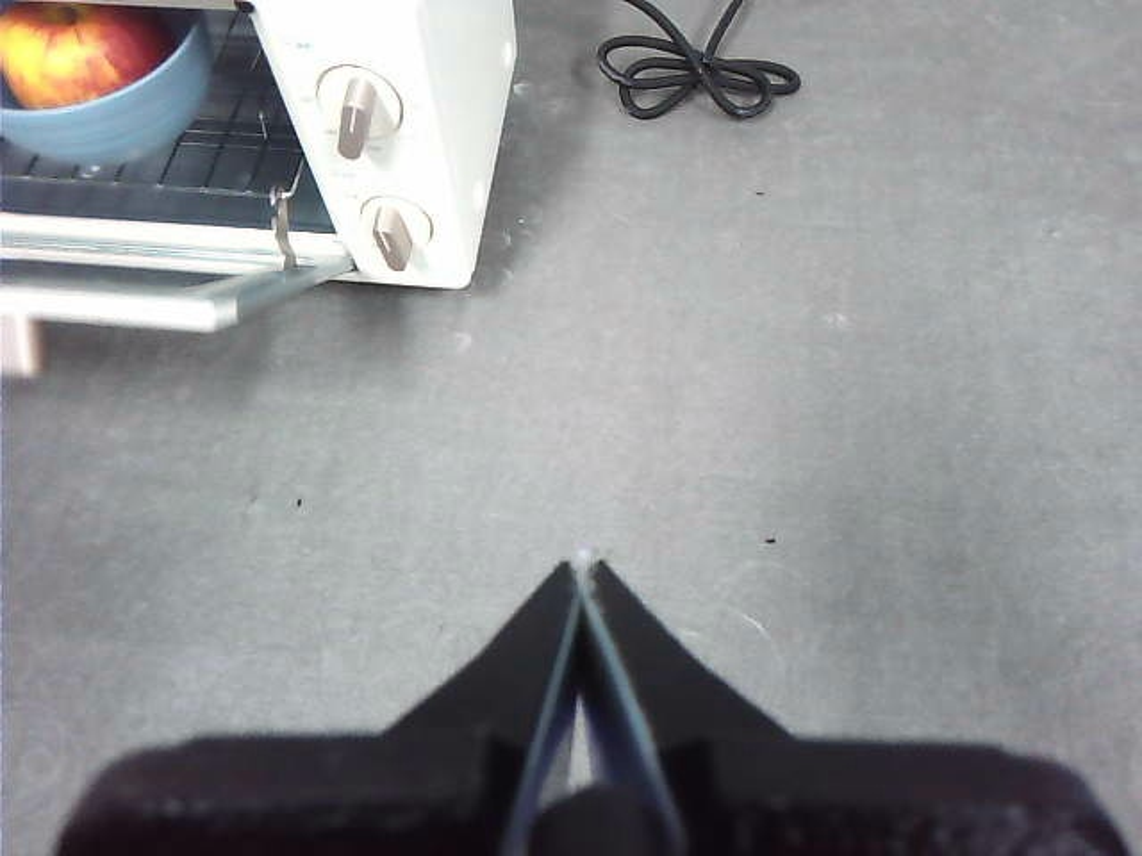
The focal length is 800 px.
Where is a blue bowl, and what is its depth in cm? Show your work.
Position in the image: (136, 120)
Opposite edges: (22, 145), (211, 57)
Size in the image = sqrt((211 - 22)**2 + (145 - 57)**2) = 208 px
Real size ~ 9.2 cm
Depth = focal length * real size / size in the image = 800 * 9.2 / 208 = 35.4 cm
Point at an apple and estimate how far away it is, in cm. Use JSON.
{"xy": [65, 52], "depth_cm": 35.1}
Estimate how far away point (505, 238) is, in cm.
51.3
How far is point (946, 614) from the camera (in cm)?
39.6
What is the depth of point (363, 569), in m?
0.406
